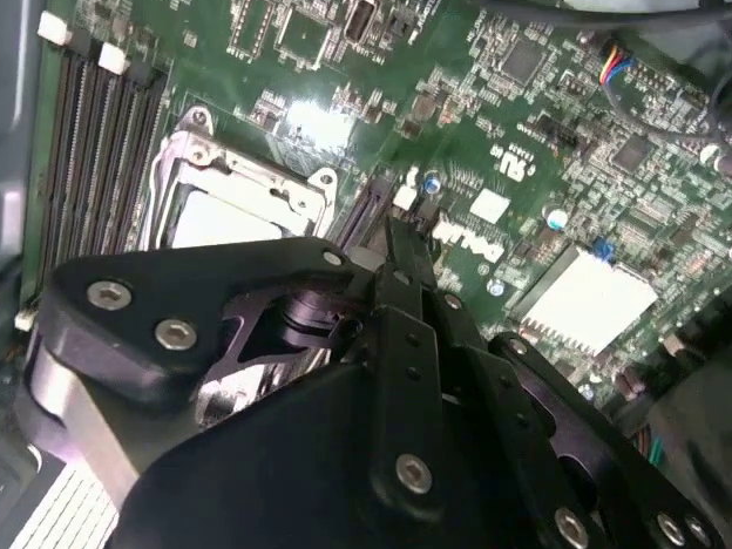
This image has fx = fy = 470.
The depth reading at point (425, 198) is 18.0 cm.
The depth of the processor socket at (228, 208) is 19.8 cm.
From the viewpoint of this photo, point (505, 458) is 7.5 cm away.
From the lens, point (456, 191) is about 19.5 cm away.
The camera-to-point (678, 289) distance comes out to 21.3 cm.
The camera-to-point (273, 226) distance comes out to 20.3 cm.
